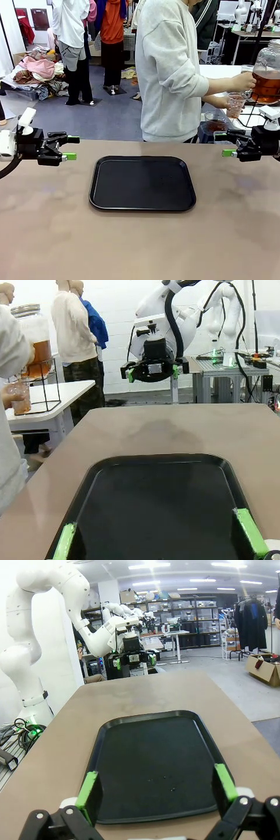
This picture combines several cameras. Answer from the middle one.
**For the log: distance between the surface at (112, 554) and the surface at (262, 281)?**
roughly 417.1 centimetres

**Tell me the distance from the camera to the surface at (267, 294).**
roughly 343.1 centimetres

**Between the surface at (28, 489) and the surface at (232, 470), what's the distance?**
roughly 37.0 centimetres

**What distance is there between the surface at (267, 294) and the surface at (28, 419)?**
roughly 384.4 centimetres

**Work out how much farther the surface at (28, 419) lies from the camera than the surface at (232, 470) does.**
roughly 39.5 centimetres

